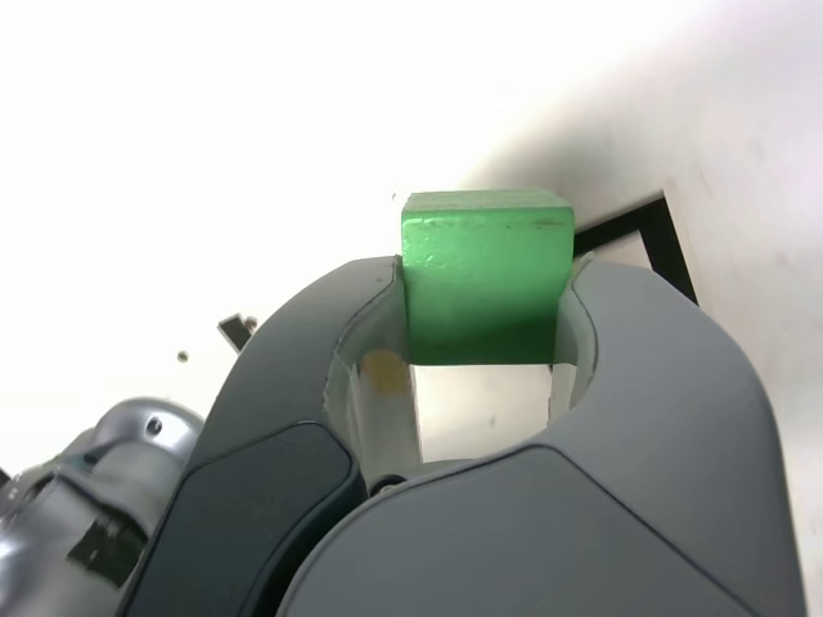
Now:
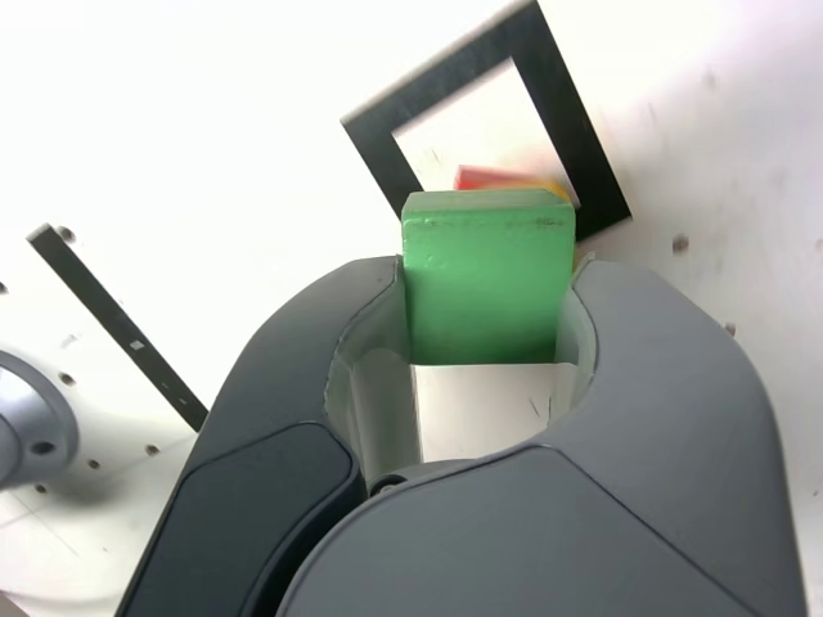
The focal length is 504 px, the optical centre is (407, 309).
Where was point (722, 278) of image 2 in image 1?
[768, 382]
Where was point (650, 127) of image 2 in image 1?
[732, 281]
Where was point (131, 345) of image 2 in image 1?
hidden
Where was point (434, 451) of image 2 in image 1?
hidden
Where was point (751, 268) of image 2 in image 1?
[790, 377]
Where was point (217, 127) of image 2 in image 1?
hidden
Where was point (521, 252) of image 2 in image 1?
moved
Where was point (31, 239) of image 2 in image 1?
[221, 324]
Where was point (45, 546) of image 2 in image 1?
hidden
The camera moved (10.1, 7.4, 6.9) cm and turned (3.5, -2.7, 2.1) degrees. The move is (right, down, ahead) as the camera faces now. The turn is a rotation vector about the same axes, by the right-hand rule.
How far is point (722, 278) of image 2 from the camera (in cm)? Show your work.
Match in image 1: (768, 382)
Lens distortion: small
Corrected for the turn = (768, 382) rotated by (-3.5, 2.7, -2.1) degrees = (812, 403)
Disparity in y = 403 - 278 = 125 px
Pixels from centre = 403 - 309 = 94 px
Depth = (focal length × move down - pixels from centre × move ahead) / disparity = (504 × 7.4 - 94 × 6.9) / 125 = (3729.6 - 648.6) / 125 = 3081 / 125 = 24.6 cm
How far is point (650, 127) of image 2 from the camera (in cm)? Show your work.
Match in image 1: (732, 281)
Lens distortion: small
Corrected for the turn = (732, 281) rotated by (-3.5, 2.7, -2.1) degrees = (765, 299)
Disparity in y = 299 - 127 = 172 px
Pixels from centre = 299 - 309 = -10 px
Depth = (focal length × move down - pixels from centre × move ahead) / disparity = (504 × 7.4 - (-10) × 6.9) / 172 = (3729.6 - (-69)) / 172 = 3798.6 / 172 = 22.1 cm
